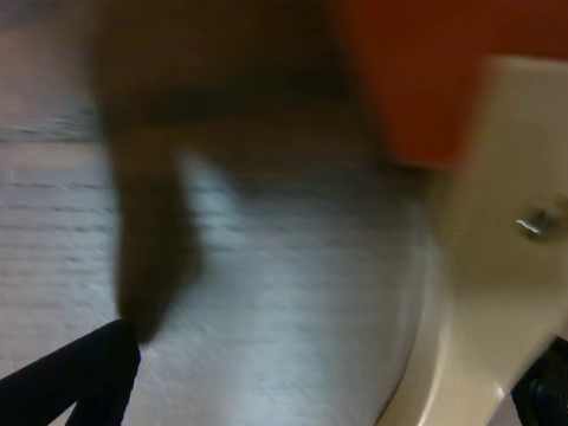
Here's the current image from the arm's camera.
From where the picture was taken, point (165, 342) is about ten centimetres away.
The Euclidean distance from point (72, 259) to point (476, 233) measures nine centimetres.
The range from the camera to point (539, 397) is eight centimetres.
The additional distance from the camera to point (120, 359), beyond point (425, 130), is two centimetres.
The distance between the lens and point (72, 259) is nine centimetres.
